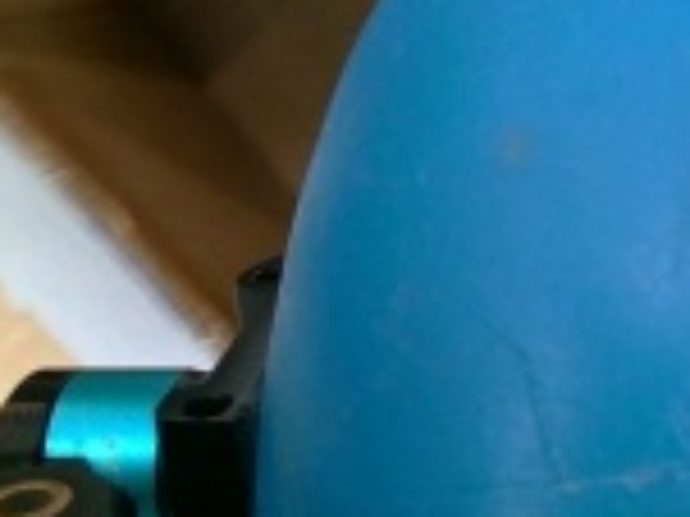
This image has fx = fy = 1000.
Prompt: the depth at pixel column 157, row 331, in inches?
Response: 17.8in

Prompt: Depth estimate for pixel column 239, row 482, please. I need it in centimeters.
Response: 8.7cm

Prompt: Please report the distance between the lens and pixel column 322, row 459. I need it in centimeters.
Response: 7.5cm

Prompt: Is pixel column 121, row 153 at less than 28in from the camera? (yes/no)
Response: yes

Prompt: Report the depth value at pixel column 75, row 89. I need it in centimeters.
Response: 29.9cm

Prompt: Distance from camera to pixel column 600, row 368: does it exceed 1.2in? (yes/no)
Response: yes

